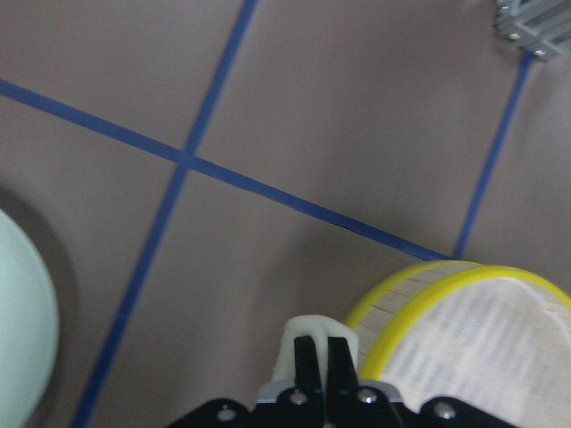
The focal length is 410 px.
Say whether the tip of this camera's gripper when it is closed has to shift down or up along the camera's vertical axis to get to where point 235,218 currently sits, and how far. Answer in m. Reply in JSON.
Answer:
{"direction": "up", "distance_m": 0.055}

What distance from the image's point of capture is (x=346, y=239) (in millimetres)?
333

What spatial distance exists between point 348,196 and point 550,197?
0.688 feet

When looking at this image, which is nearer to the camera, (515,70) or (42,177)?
(42,177)

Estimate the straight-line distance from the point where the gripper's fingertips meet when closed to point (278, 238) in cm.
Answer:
16.3

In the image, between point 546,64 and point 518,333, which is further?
point 546,64

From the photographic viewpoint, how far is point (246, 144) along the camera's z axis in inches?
12.26

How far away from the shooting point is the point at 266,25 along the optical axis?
0.317m

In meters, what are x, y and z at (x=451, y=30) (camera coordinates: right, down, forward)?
(0.143, -0.161, 0.363)

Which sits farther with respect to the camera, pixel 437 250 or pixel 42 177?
pixel 437 250

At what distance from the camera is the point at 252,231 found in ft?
1.022

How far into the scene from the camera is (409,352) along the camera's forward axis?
311mm

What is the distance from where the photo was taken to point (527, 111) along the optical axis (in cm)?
38.5

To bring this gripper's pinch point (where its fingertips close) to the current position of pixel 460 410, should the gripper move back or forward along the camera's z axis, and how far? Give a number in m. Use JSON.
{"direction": "back", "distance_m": 0.057}

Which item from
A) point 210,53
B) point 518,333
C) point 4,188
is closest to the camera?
point 4,188

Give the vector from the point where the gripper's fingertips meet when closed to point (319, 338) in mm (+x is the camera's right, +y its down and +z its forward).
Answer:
(0, -9, 2)

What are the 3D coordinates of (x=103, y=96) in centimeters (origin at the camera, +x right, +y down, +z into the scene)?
(-12.9, -8.0, 28.4)

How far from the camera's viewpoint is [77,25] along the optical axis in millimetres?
281

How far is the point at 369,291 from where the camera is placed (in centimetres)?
33.7

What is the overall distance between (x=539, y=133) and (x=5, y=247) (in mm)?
444

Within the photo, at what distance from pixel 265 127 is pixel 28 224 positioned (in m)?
0.175

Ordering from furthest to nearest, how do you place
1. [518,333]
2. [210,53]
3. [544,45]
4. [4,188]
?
[544,45], [518,333], [210,53], [4,188]

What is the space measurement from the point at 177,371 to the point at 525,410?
28.8 centimetres

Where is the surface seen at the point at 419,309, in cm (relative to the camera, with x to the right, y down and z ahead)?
(8.7, 6.5, 27.5)

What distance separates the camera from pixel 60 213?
0.275 m

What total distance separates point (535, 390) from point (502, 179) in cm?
18.4

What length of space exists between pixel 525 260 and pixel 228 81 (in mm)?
310
